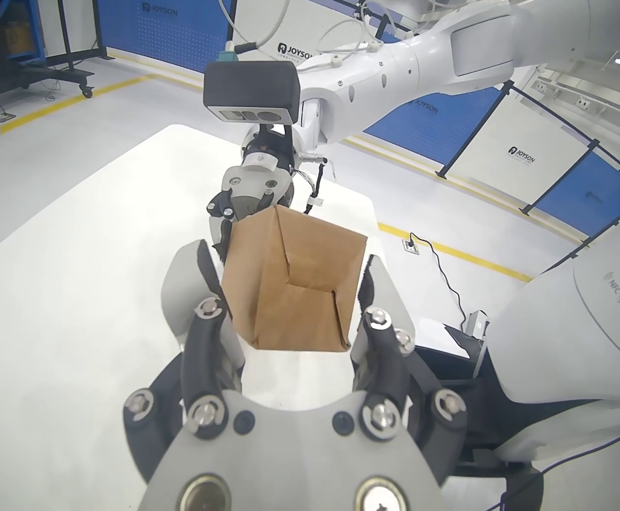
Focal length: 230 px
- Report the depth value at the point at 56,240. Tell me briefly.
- The camera sees the point at 56,240 at a depth of 29.6 centimeters.
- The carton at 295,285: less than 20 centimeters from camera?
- Yes
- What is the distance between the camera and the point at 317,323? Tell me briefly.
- The point at 317,323 sits 14.4 centimeters from the camera.
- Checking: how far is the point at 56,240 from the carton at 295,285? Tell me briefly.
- The point at 56,240 and the carton at 295,285 sit about 36.5 centimeters from each other.
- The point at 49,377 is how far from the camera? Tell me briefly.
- The point at 49,377 appears at a camera distance of 20.3 centimeters.
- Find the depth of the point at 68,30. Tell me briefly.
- The distance between the lens and the point at 68,30 is 197.4 centimeters.
